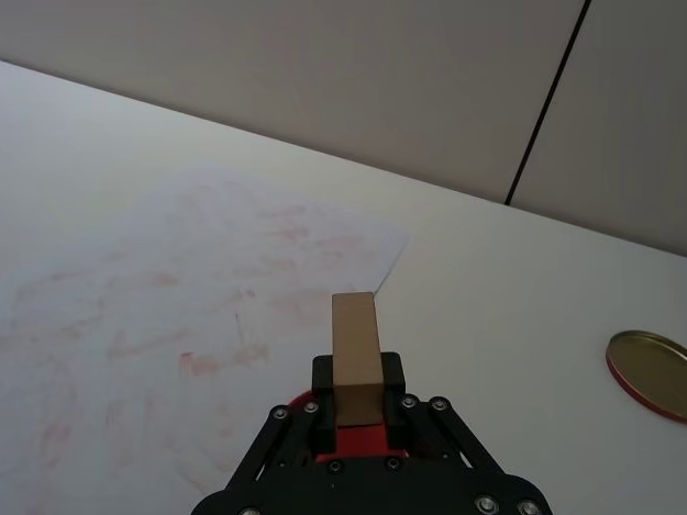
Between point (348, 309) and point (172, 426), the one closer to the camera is point (348, 309).
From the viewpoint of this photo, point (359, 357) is 16 cm away.
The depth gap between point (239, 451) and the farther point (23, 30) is 29 cm.
